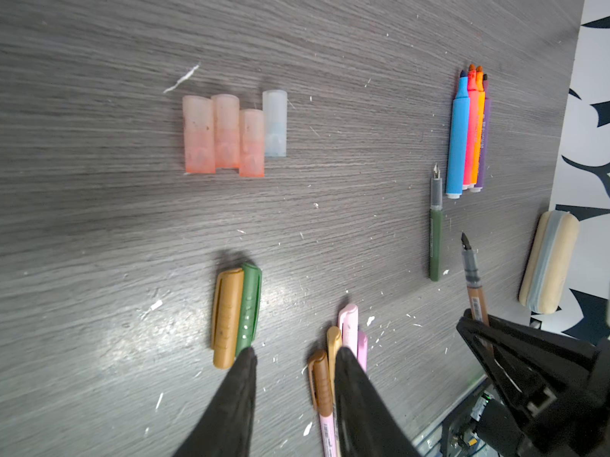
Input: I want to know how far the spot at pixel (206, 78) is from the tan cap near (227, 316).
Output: Estimated: 0.128 metres.
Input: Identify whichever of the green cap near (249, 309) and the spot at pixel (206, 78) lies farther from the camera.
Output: The green cap near (249, 309) lies farther out.
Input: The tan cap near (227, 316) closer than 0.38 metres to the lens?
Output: yep
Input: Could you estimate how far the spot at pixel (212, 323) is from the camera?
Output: 0.159 metres, roughly.
